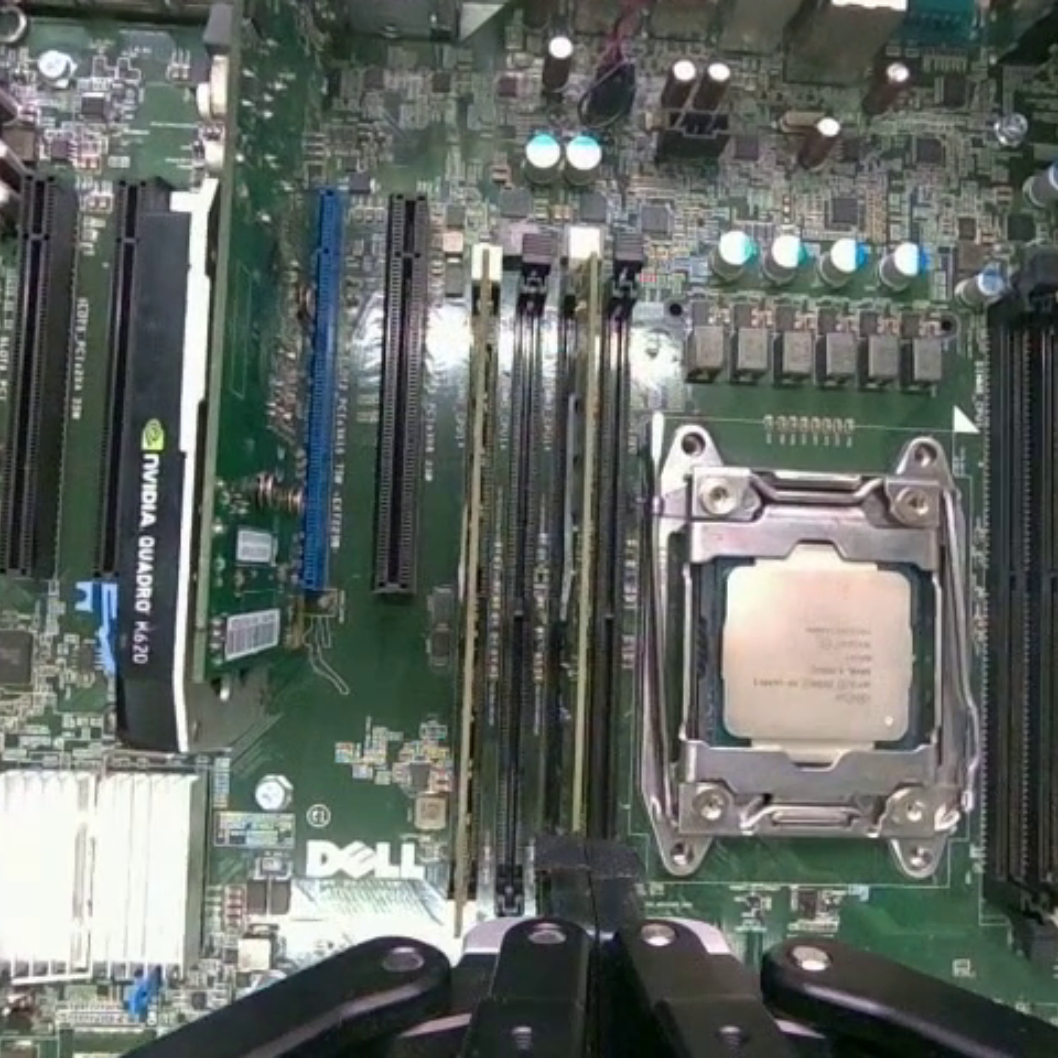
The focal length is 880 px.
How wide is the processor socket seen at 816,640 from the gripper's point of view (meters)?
0.044
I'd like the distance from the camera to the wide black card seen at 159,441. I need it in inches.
5.2
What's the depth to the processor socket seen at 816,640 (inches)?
7.8
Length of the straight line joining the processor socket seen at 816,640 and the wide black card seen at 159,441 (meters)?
0.143
